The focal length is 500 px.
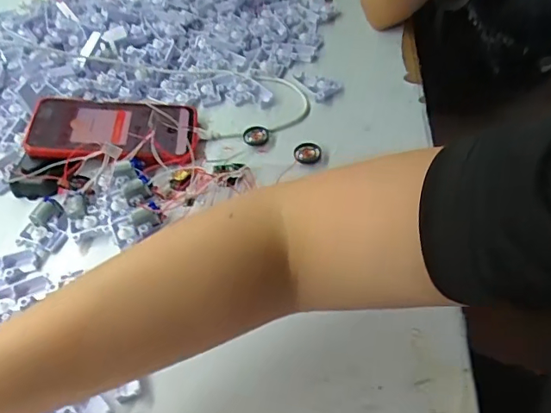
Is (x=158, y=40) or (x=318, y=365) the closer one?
(x=318, y=365)

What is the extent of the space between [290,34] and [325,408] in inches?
17.15

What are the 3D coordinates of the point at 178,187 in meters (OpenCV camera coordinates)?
(-0.092, -0.018, 0.468)

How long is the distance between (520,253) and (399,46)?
42.1 centimetres

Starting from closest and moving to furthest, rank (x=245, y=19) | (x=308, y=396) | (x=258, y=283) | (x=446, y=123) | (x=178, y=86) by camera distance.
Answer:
(x=258, y=283) < (x=308, y=396) < (x=178, y=86) < (x=245, y=19) < (x=446, y=123)

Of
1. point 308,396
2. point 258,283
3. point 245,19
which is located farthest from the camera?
point 245,19

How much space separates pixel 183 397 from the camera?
33.2 cm

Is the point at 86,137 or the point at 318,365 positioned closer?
the point at 318,365

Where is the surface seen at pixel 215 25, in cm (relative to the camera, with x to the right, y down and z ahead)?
(-7.8, -23.4, 64.1)

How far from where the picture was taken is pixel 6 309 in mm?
384

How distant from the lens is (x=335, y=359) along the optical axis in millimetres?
351

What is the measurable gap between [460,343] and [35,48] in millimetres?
586

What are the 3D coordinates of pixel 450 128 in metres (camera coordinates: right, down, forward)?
(0.300, -0.134, 0.879)

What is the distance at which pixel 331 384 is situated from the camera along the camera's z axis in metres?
0.34

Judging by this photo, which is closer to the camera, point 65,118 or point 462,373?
point 462,373

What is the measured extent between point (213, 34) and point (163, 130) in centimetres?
19.6

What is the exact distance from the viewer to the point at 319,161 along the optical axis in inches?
18.65

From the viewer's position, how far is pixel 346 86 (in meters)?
0.54

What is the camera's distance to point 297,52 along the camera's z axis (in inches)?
23.05

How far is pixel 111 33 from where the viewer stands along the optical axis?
603 mm

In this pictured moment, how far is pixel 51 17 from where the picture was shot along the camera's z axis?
2.117 feet

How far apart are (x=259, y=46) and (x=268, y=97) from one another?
95 millimetres

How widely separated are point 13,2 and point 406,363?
75.6 centimetres
